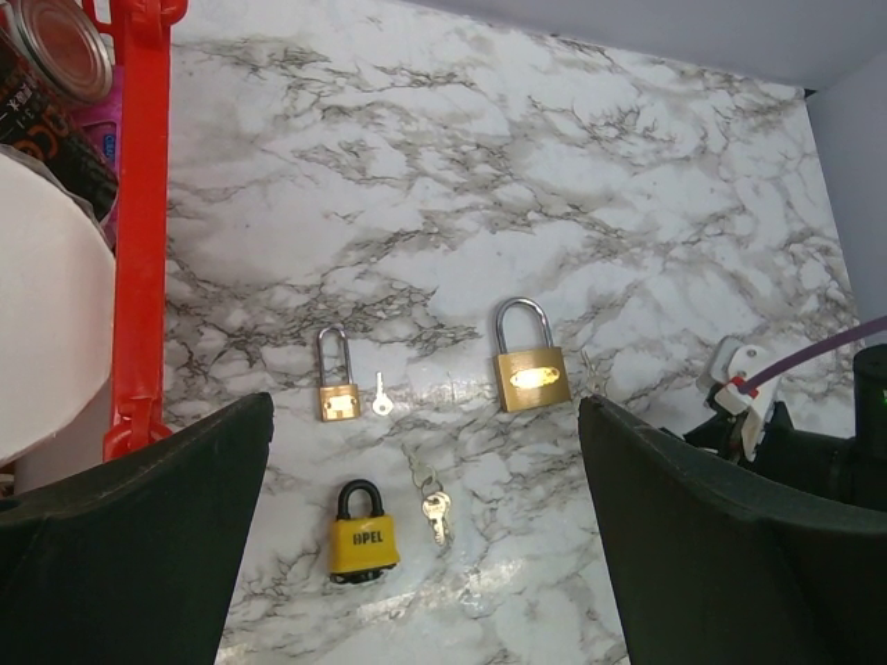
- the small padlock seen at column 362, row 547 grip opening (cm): 4.5
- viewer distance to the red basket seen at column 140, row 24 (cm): 18.1
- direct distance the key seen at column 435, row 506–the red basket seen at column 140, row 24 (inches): 14.2
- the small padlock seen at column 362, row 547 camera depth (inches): 15.0
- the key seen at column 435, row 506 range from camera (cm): 43.4
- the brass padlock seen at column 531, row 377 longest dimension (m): 0.101
